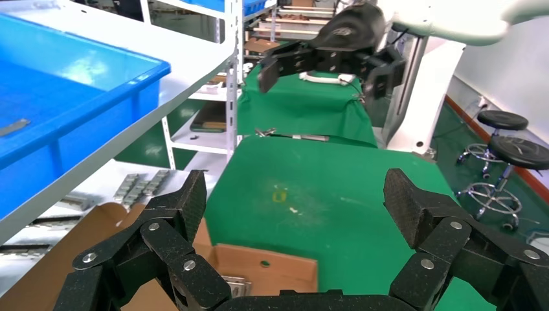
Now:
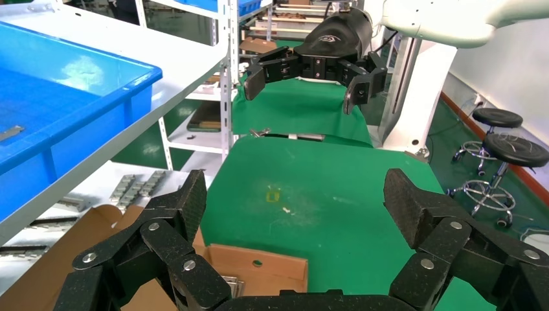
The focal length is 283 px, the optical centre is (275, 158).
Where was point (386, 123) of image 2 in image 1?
[390, 124]
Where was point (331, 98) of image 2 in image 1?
[336, 98]
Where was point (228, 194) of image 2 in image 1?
[233, 193]
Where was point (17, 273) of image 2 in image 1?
[20, 272]
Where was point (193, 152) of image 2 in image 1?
[196, 152]
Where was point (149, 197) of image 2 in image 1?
[152, 196]
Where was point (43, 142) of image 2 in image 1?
[50, 133]
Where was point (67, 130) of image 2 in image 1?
[75, 122]
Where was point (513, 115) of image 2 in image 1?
[518, 118]
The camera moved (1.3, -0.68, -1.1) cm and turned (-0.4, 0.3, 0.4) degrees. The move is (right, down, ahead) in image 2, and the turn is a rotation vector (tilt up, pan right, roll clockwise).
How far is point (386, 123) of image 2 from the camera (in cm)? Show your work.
Match in image 1: (390, 124)
Lens distortion: small
Without the rotation = (390, 124) rotated by (0.4, -0.3, -0.4) degrees = (388, 121)
Shift in x = 388 - 386 = 2 px, too small to triangulate
Depth ≈ 200.9 cm
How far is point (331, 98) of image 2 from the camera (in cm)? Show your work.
Match in image 1: (336, 98)
Lens distortion: small
Without the rotation = (336, 98) rotated by (0.4, -0.3, -0.4) degrees = (334, 96)
Shift in x = 334 - 331 = 3 px, too small to triangulate
Depth ≈ 136.2 cm
